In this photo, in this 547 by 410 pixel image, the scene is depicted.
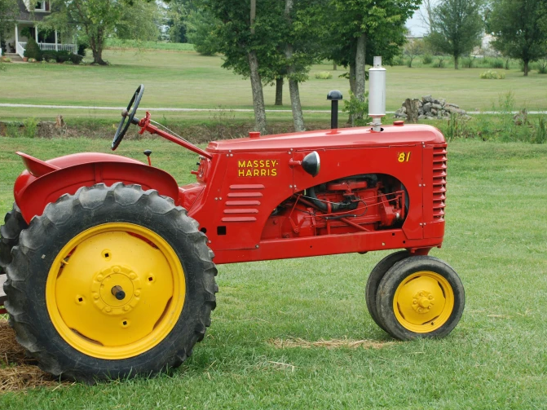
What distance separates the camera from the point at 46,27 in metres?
51.6

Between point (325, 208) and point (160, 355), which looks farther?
point (325, 208)

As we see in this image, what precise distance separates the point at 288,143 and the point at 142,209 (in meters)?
1.27

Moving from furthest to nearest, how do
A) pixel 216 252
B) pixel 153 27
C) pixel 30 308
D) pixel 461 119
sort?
pixel 153 27 → pixel 461 119 → pixel 216 252 → pixel 30 308

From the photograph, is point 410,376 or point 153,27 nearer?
point 410,376

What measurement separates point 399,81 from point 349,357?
45.7 meters

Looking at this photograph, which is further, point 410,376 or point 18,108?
point 18,108

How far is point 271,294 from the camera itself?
692 centimetres

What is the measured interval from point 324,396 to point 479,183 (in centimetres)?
1291

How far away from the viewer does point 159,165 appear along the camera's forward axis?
17.8 m

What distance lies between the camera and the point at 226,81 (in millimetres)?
48007

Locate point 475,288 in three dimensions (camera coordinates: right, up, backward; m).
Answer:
(1.93, -0.80, -7.12)

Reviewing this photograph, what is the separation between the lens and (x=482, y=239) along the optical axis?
10.2 m

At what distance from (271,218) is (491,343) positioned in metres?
1.73

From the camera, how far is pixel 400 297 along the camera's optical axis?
5256mm

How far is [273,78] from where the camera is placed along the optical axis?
26421 millimetres

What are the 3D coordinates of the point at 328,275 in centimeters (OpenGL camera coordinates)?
(58, -76, -793)

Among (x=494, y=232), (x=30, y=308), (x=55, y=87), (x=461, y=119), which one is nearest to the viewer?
(x=30, y=308)

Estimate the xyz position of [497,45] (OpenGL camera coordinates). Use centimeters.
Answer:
(1793, 1278, -5959)

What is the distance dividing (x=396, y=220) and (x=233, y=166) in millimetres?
1320

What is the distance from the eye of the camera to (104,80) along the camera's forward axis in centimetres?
4444

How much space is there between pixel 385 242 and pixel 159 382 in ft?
6.52

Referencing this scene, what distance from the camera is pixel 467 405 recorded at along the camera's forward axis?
392 centimetres
